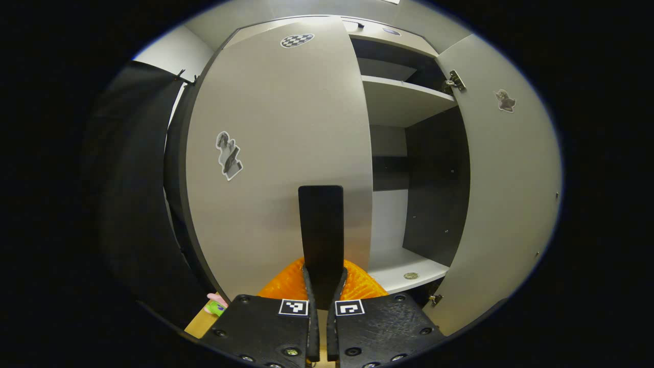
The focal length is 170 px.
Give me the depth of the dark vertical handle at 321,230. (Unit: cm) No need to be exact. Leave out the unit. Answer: 11
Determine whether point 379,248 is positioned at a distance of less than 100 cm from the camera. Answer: yes
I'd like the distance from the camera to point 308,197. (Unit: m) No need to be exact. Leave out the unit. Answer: 0.11
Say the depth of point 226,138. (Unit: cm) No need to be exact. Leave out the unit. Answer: 17
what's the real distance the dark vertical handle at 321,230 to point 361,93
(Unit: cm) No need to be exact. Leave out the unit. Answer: 19
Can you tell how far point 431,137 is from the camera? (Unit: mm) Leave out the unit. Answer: 339
